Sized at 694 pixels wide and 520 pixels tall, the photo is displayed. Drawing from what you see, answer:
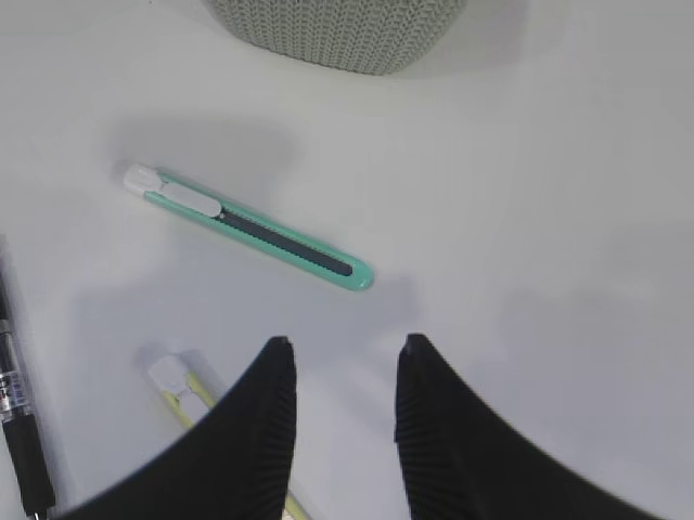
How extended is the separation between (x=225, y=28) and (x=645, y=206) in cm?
25.8

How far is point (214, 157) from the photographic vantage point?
0.277 m

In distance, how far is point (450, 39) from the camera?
0.321 m

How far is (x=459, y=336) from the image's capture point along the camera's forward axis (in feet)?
0.874

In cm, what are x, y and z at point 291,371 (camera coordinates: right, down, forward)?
(-1.1, 2.6, 10.3)

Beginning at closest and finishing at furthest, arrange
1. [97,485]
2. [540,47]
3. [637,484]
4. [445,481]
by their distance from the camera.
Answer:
[445,481]
[97,485]
[637,484]
[540,47]

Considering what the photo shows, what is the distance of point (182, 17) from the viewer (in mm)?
301

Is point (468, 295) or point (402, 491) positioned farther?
point (468, 295)

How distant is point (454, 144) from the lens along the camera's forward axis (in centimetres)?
30.0

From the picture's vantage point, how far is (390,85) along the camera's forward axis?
0.306 meters

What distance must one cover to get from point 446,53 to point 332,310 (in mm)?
169

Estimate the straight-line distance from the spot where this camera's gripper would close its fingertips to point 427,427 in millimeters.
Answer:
37

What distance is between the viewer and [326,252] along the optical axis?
264 mm

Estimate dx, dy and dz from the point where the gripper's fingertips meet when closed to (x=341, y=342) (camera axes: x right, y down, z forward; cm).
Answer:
(-0.3, 2.5, 13.6)

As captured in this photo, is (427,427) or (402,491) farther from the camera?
(402,491)

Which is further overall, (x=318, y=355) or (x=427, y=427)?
(x=318, y=355)

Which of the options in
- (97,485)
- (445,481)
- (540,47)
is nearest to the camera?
(445,481)

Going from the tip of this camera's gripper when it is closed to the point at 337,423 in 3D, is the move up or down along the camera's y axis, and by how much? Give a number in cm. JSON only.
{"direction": "down", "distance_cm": 5.9}

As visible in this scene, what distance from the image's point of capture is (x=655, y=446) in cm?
26.3

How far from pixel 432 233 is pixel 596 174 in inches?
4.18

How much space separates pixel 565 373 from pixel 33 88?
307mm

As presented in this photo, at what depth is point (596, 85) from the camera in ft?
1.067

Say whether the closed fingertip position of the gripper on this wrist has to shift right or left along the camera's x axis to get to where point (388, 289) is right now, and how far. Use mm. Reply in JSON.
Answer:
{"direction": "right", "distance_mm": 21}

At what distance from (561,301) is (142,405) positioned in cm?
21.0

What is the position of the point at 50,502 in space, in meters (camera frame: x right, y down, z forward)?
(-0.119, 0.105, 0.214)

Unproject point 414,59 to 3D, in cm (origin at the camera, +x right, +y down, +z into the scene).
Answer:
(3.5, -9.7, 28.7)

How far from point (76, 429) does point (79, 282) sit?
6.5 cm
